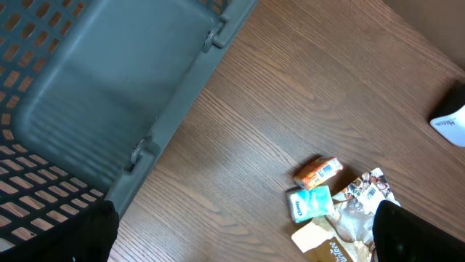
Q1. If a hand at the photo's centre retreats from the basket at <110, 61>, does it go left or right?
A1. right

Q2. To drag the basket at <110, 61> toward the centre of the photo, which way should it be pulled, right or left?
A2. right

